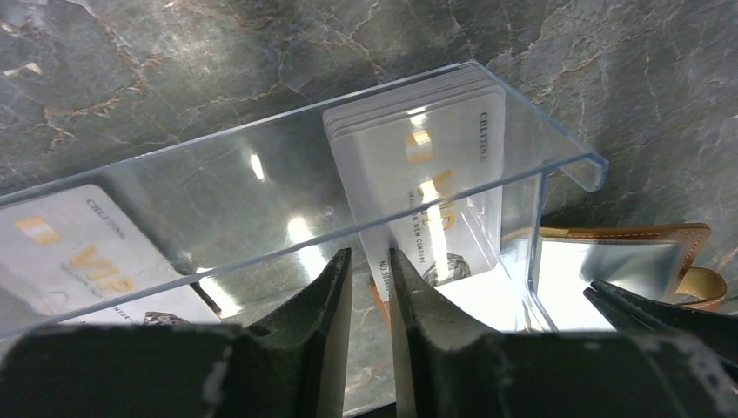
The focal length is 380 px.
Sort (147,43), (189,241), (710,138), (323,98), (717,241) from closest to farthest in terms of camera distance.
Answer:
(147,43) → (323,98) → (189,241) → (710,138) → (717,241)

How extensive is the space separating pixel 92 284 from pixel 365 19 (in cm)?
14.6

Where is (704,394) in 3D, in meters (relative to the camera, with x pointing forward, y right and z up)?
(0.030, 0.026, -0.015)

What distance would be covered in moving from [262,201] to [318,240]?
2.9 centimetres

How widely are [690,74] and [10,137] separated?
24.0 cm

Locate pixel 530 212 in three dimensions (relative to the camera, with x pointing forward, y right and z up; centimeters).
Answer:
(17.7, 7.3, -0.1)

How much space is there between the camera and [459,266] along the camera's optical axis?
0.553 feet

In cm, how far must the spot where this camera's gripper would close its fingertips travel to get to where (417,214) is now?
2.6

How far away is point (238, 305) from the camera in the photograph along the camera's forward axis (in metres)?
0.18

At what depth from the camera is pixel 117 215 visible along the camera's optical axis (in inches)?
5.28

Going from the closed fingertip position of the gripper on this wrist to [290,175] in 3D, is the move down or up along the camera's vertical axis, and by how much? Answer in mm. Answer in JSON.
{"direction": "up", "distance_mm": 31}

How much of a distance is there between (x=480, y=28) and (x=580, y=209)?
0.374 feet

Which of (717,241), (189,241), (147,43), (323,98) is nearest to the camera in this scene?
(147,43)

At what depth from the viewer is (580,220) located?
0.20 meters

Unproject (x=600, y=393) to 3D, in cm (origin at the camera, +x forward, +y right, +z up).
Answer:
(3.0, 1.8, -1.4)

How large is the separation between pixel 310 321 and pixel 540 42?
117mm

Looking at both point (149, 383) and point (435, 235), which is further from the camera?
point (435, 235)

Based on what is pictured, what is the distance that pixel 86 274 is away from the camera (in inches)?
5.77

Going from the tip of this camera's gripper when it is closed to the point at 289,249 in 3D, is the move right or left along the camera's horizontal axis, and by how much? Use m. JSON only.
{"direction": "left", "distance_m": 0.035}

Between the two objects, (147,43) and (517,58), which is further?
(517,58)

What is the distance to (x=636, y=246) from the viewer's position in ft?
0.56

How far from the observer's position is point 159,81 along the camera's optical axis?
0.362 feet

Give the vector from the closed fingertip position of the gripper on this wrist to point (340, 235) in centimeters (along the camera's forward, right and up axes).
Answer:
(1.1, -1.3, 0.8)

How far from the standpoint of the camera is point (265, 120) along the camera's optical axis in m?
0.12

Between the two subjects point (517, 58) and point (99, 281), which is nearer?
point (517, 58)

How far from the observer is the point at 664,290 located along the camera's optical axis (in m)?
0.18

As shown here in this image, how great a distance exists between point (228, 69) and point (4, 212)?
3.61 inches
